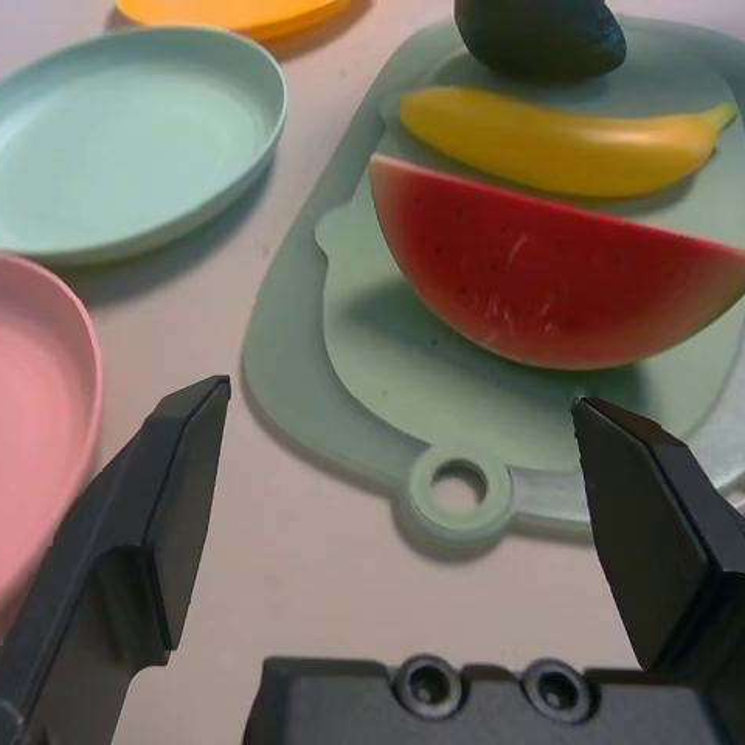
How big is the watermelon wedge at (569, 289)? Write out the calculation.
Physical size: about 10.3 cm
Opposite edges: (386, 242), (706, 325)
Size in pixels = sqrt((706 - 386)^2 + (325 - 242)^2) = 331 px
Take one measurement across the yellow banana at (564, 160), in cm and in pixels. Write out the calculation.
Physical size: about 3.5 cm
Opposite edges: (563, 193), (567, 112)
Size in pixels = sqrt((567 - 563)^2 + (193 - 112)^2) = 81 px
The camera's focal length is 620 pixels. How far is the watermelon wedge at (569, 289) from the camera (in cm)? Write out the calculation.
Depth = focal length * physical size / size in pixels = 620 * 10.3 / 331 = 19.3 cm
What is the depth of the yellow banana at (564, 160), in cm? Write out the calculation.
Depth = focal length * physical size / size in pixels = 620 * 3.5 / 81 = 26.8 cm
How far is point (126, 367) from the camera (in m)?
0.253
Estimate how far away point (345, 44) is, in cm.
37.9
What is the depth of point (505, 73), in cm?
33.0
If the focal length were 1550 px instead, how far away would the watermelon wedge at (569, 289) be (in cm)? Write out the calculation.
Depth = focal length * physical size / size in pixels = 1550 * 10.3 / 331 = 48.2 cm
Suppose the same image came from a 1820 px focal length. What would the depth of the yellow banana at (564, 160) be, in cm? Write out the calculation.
Depth = focal length * physical size / size in pixels = 1820 * 3.5 / 81 = 78.6 cm
